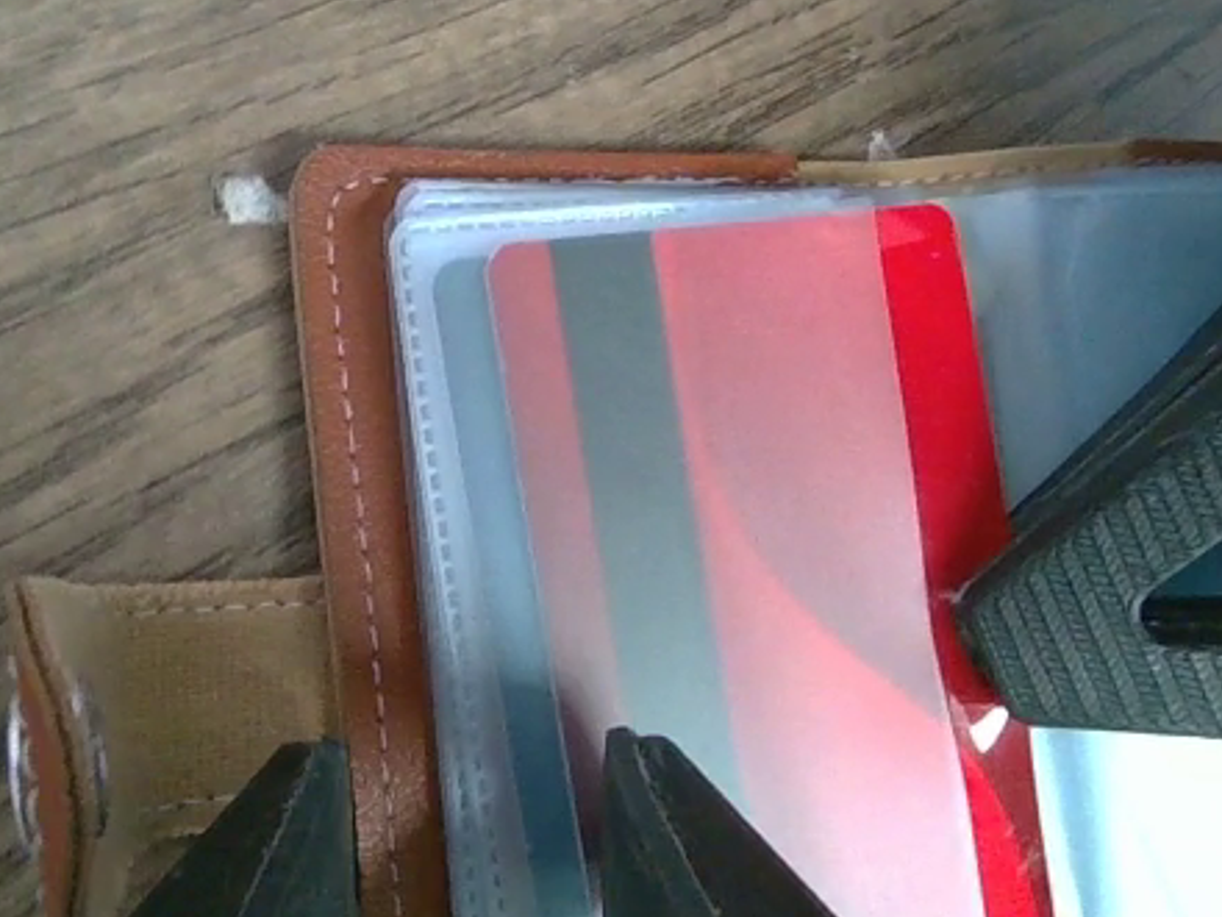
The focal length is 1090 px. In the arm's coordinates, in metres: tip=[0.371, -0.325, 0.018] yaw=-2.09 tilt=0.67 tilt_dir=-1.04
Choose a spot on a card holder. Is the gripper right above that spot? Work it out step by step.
Card holder: pixel (351, 429)
Where the gripper would land: (468, 800)
Gap right in the image ≈ -0.010 m
Gap up in the image ≈ 0.033 m
Image right, in the arm's axes = (cos(yaw), sin(yaw)) = (cos(-2.09), sin(-2.09)) = (-0.496, -0.868)
Image up, in the arm's axes = (-sin(yaw), cos(yaw)) = (0.868, -0.496)
Move = gap right × image right + gap up × image up = -0.010 × (-0.496, -0.868) + 0.033 × (0.868, -0.496) = (0.034, -0.008) m
New position = tip + move = (0.371, -0.325) + (0.034, -0.008) = (0.405, -0.333) m
Length of the move = √(0.034² + (-0.008)²) = 0.035 m
Lined up (within 0.02 m)? 0.035 ≥ 0.02, so no
